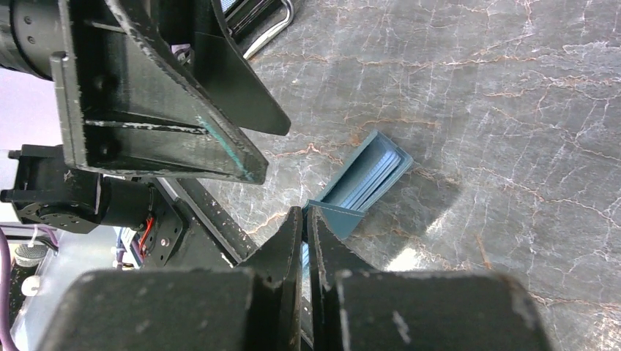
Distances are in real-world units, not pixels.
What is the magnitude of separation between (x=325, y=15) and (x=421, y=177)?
204mm

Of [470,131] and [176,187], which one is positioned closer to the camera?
[470,131]

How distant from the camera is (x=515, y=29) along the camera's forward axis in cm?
21.3

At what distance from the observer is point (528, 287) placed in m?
0.179

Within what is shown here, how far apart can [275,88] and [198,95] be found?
216mm

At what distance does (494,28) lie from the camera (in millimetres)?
222

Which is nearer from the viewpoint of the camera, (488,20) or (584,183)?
(584,183)

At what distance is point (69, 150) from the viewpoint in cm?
13.6

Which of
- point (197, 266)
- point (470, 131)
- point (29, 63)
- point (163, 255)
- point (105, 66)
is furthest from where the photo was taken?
point (163, 255)

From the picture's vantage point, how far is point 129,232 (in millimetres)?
466

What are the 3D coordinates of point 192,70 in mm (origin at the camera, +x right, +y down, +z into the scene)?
(-82, -75, 222)

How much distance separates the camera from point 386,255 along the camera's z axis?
0.232 meters

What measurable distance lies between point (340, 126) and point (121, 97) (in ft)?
0.597

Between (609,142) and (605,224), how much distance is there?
1.80 inches

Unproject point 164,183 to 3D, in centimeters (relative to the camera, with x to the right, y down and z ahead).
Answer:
(-20.0, 0.9, 43.7)

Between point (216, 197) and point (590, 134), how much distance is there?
1.085ft

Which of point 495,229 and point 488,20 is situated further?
point 488,20

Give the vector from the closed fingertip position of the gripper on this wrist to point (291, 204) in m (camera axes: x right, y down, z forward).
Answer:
(-0.015, 0.009, 0.148)

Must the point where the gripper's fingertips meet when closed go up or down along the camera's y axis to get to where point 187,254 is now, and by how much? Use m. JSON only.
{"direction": "down", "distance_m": 0.074}

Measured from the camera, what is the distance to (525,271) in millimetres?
181

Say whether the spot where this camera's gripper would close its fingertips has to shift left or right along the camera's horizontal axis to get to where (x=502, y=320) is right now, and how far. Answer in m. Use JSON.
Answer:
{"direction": "right", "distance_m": 0.020}

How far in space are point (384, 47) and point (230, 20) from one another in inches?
7.72

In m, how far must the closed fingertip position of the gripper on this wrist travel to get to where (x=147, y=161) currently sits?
0.081

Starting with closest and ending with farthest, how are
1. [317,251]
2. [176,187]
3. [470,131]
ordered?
1. [317,251]
2. [470,131]
3. [176,187]

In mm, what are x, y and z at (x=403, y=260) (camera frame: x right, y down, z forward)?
(67, 60, 224)

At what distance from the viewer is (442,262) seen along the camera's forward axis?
20.8 centimetres

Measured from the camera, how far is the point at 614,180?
0.167m
